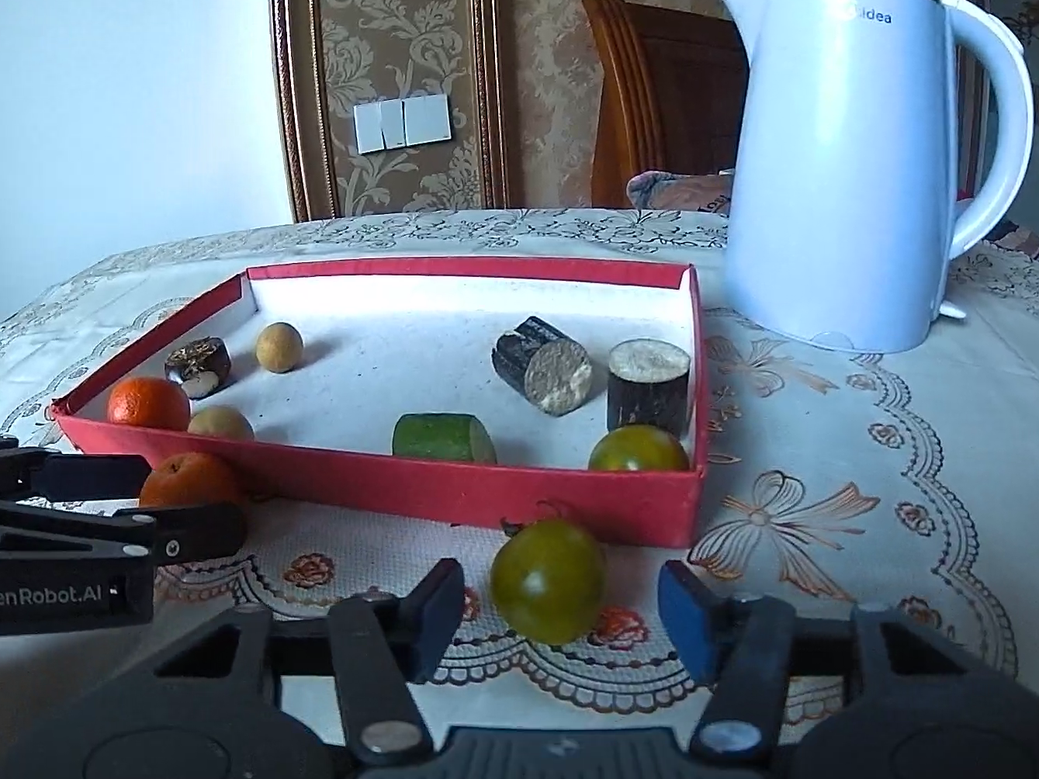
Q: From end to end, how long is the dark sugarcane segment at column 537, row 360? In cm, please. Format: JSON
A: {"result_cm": 4.6}
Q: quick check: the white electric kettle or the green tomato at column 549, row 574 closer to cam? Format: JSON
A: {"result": "green tomato"}
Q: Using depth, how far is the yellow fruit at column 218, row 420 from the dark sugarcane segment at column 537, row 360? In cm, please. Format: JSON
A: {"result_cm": 14.2}
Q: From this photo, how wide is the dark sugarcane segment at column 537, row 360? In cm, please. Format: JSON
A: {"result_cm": 3.1}
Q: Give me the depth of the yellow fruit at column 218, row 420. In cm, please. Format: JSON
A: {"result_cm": 22.1}
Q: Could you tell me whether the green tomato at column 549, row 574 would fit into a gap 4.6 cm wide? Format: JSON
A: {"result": true}
